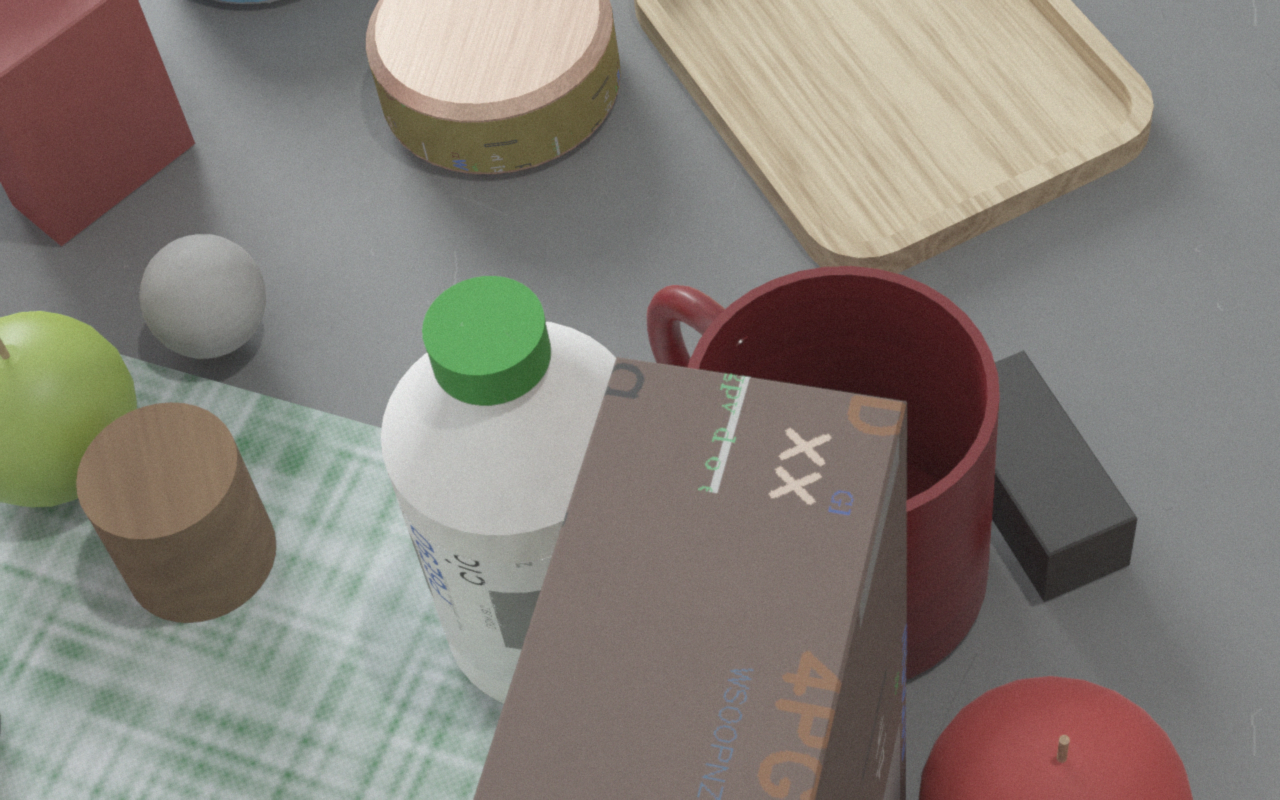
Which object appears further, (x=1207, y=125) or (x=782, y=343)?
(x=1207, y=125)

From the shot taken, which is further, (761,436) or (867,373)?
(867,373)

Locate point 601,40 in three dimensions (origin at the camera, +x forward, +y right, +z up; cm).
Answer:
(73.2, -1.3, 12.1)

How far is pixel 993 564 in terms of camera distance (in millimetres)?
640

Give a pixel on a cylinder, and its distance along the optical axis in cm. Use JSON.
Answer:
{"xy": [177, 511], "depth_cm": 61.7}

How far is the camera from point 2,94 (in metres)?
0.689

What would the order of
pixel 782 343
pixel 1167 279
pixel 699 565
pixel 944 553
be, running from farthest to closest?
pixel 1167 279, pixel 782 343, pixel 944 553, pixel 699 565

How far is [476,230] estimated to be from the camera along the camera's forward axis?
2.404 feet

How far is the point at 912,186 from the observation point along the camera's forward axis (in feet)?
2.365

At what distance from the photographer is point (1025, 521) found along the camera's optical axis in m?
0.617

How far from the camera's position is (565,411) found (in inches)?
21.27

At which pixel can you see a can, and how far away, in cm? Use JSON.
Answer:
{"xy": [493, 78], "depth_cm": 72.4}

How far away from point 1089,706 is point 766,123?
0.271m

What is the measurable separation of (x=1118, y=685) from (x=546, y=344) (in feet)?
0.662

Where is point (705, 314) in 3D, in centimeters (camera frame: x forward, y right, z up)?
(59.9, 1.8, 2.4)

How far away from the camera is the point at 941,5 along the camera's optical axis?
76.7 cm

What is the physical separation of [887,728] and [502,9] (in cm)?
33.3

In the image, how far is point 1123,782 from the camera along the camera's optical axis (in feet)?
1.742

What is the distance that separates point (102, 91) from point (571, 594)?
372 millimetres
